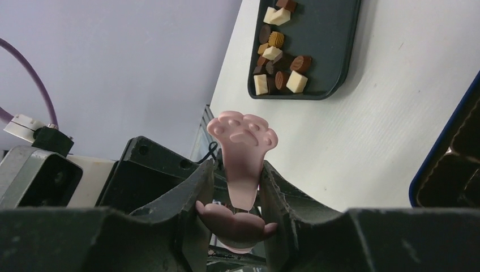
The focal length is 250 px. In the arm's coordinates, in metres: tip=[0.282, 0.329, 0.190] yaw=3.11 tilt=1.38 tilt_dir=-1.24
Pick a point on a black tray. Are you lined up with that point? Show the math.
Black tray: pixel (334, 39)
Spot straight below the gripper: (404, 179)
Offset right in the picture ≈ -0.055 m
Offset up in the picture ≈ 0.190 m
Picture right, in the arm's axes = (cos(yaw), sin(yaw)) = (cos(3.11), sin(3.11)) = (-1.000, 0.032)
Picture up, in the arm's axes = (-sin(yaw), cos(yaw)) = (-0.032, -1.000)
Move = offset right · picture right + offset up · picture up = -0.055 · (-1.000, 0.032) + 0.190 · (-0.032, -1.000) = (0.049, -0.192) m
Goal = tip + move = (0.282, 0.329) + (0.049, -0.192) = (0.331, 0.137) m
Length of the move = √(0.049² + (-0.192)²) = 0.198 m
Lined up (within 0.02 m)? 0.198 ≥ 0.02, so no
